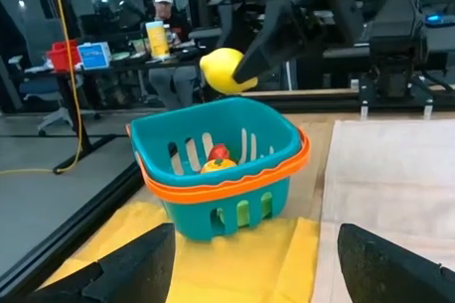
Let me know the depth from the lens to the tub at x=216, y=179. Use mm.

277 mm

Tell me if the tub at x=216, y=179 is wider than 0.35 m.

nope

